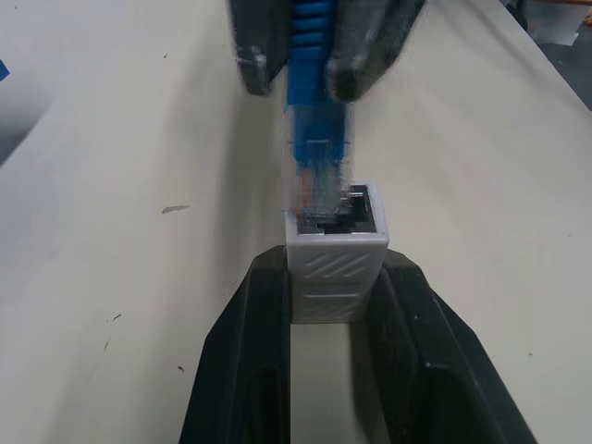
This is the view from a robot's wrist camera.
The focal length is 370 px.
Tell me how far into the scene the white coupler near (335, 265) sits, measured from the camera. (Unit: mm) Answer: 74 millimeters
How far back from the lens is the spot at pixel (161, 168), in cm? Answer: 13.6 centimeters
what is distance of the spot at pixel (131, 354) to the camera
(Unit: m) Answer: 0.091 meters
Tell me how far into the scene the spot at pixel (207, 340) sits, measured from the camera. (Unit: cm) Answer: 6.4 centimeters
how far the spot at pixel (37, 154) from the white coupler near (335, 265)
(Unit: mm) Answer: 134 millimeters
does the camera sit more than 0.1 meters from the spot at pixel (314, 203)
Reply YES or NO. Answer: NO
